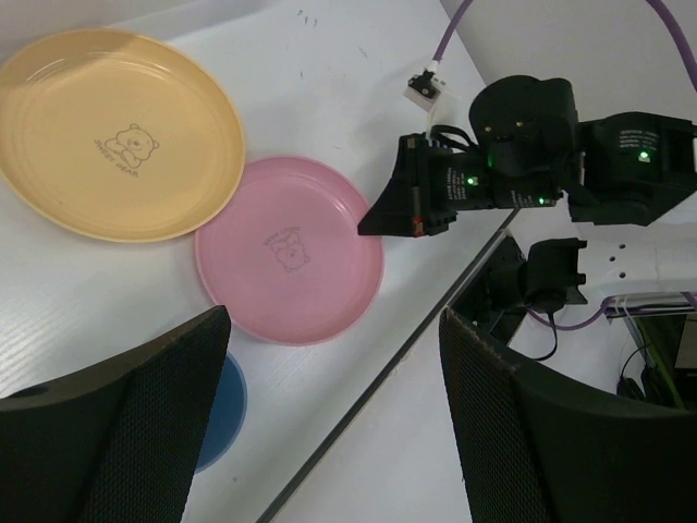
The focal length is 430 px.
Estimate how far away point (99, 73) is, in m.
0.380
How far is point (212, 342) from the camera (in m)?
0.132
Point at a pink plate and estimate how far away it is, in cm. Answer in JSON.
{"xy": [284, 258], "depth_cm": 45.7}
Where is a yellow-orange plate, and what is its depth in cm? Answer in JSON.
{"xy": [122, 138], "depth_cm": 38.4}
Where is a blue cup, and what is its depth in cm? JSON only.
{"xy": [229, 411], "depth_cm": 28.9}
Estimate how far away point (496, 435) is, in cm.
8.9
